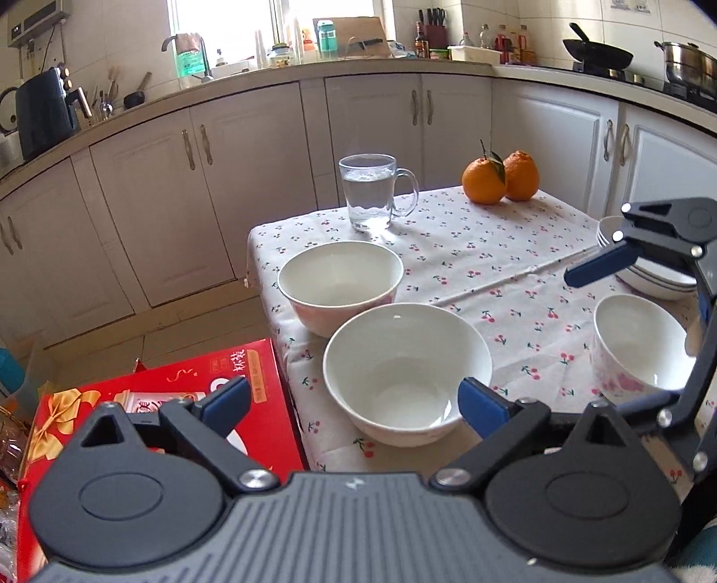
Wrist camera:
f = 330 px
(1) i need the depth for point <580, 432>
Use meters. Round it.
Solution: 0.07 meters.
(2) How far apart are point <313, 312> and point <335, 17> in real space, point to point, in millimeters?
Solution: 1725 millimeters.
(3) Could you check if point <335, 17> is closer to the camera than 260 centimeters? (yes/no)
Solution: Yes.
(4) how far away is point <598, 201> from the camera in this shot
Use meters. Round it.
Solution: 0.91 meters.
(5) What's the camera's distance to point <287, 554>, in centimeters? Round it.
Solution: 4 centimeters.
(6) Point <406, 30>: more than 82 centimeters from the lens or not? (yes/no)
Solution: Yes.
